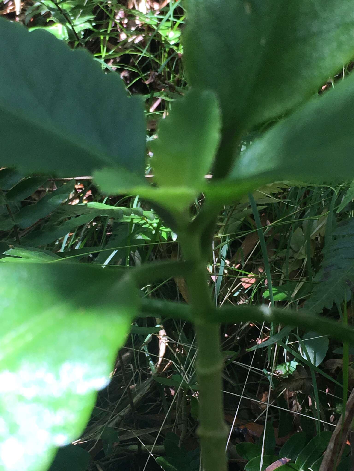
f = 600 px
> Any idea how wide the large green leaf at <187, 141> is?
Around 2.3 centimetres.
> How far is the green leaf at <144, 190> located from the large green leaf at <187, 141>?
Around 3.9 centimetres.
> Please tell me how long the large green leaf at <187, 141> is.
Around 3.8 centimetres.
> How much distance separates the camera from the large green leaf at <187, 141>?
Around 22.8 centimetres.
